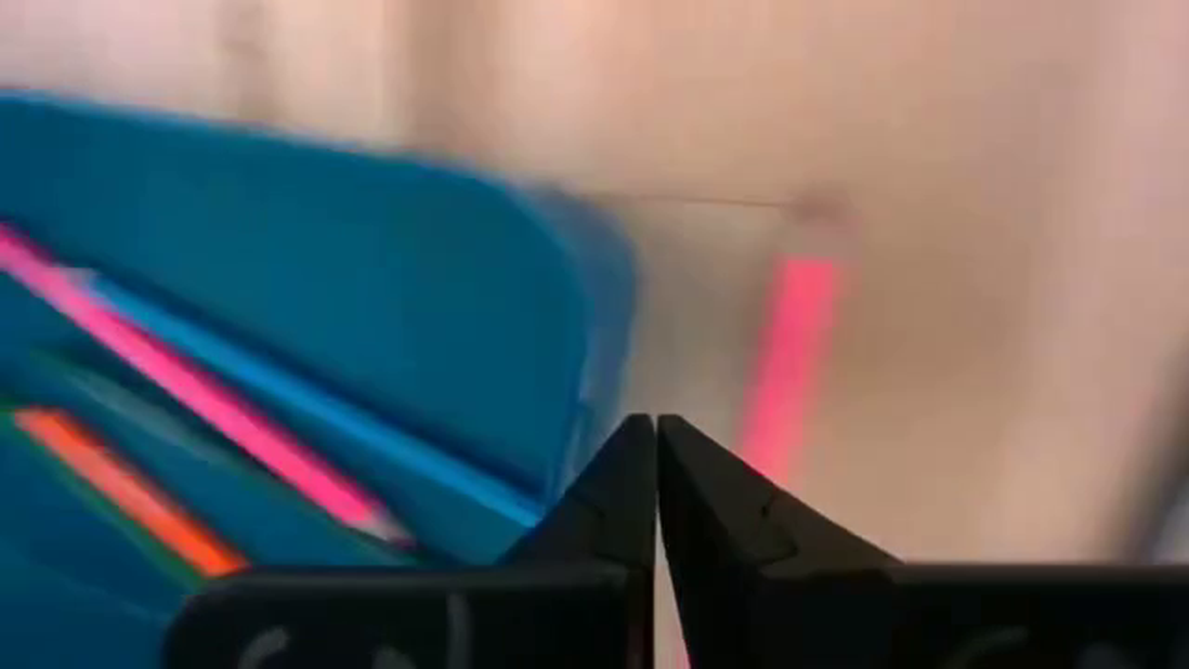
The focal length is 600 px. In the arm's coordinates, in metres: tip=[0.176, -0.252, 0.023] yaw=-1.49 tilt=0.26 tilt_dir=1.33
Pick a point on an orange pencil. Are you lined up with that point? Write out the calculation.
Orange pencil: pixel (47, 424)
Spot straight below the gripper: (678, 383)
Error right in the image ≈ -0.219 m
Error up in the image ≈ -0.035 m
Image right, in the arm's axes = (cos(yaw), sin(yaw)) = (cos(-1.49), sin(-1.49)) = (0.081, -0.997)
Image up, in the arm's axes = (-sin(yaw), cos(yaw)) = (0.997, 0.081)
Move = error right × image right + error up × image up = -0.219 × (0.081, -0.997) + (-0.035) × (0.997, 0.081) = (-0.053, 0.216) m
Target = tip + move = (0.176, -0.252) + (-0.053, 0.216) = (0.123, -0.036) m
Distance to move = √((-0.053)² + 0.216²) = 0.222 m
Lined up (within 0.02 m)? 0.222 ≥ 0.02, so no
